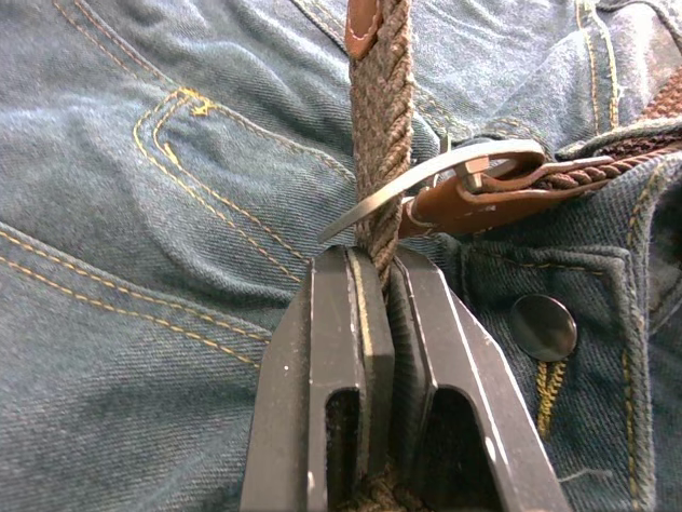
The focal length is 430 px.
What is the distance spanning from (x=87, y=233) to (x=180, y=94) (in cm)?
7.0

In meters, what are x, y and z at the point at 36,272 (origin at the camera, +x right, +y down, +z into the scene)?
(-0.082, 0.005, 0.113)

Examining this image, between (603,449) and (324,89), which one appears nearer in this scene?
(603,449)

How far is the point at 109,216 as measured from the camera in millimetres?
123

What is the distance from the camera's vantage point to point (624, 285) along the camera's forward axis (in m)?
0.082

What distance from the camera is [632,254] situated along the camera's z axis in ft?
0.271

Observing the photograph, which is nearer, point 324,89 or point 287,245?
point 287,245

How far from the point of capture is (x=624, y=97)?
0.163m

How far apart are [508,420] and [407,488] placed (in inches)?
0.83

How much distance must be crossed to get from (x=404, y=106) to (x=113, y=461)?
0.311 ft

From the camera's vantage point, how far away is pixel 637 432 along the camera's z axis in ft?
0.253

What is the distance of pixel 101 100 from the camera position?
155mm

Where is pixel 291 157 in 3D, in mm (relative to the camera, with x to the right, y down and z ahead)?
(-17, -34, 146)

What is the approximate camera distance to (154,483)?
9.0 cm

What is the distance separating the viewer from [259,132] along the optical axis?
0.153 meters

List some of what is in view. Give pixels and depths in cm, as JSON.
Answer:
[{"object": "buckle", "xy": [455, 171], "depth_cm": 7.8}, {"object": "braided belt", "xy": [378, 137], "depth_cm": 8.1}]

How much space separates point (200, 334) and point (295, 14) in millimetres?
167

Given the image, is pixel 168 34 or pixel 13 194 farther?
pixel 168 34
